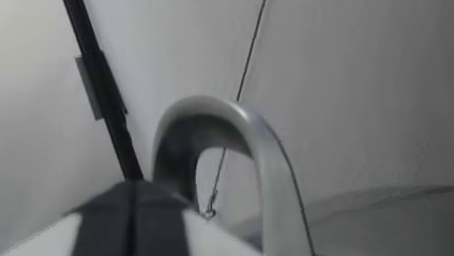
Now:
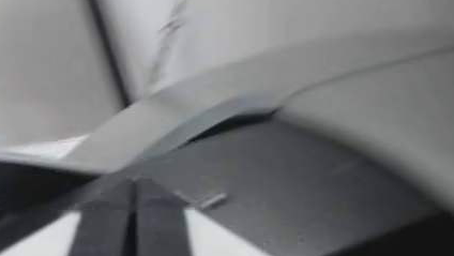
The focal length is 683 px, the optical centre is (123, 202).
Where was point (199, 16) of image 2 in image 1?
[228, 206]
